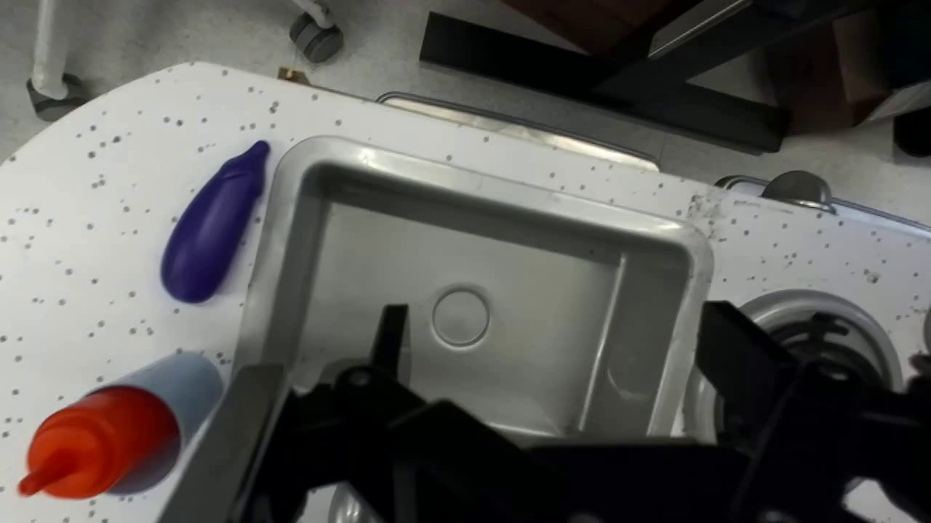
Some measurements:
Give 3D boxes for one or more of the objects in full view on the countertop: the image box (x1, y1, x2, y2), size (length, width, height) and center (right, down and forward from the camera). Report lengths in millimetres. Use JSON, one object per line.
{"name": "purple toy eggplant", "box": [161, 141, 270, 303], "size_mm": [84, 29, 23], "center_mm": [-122, -22, 265]}

